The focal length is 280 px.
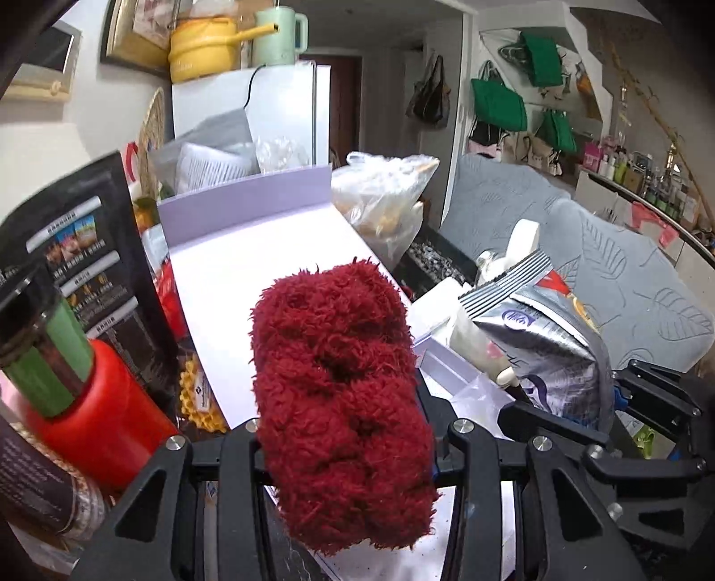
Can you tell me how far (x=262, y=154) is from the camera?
0.515m

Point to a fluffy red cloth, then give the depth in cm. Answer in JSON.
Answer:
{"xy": [340, 380], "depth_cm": 6.9}

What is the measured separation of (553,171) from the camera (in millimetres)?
1746

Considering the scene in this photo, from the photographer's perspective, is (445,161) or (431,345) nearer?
(431,345)

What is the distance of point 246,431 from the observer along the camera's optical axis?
0.234 ft

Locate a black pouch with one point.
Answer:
(85,250)

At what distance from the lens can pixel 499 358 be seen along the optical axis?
23.1 centimetres

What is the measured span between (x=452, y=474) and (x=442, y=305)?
1.094ft

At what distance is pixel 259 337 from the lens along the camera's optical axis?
0.263 feet

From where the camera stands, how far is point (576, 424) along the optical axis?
0.237 feet

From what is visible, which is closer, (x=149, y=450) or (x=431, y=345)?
(x=149, y=450)

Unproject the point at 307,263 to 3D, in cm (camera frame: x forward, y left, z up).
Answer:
(29.2, 5.2, 4.2)

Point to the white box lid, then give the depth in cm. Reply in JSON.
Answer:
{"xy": [250, 268], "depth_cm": 26.9}

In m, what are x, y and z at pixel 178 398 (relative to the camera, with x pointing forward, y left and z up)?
(0.237, 0.191, -0.103)

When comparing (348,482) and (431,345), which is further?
(431,345)

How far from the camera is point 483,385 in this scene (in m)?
0.250

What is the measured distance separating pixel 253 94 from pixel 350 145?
3.163 meters

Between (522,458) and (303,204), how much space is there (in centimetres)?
34.5

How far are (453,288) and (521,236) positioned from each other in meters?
0.216

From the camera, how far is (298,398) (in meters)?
0.062
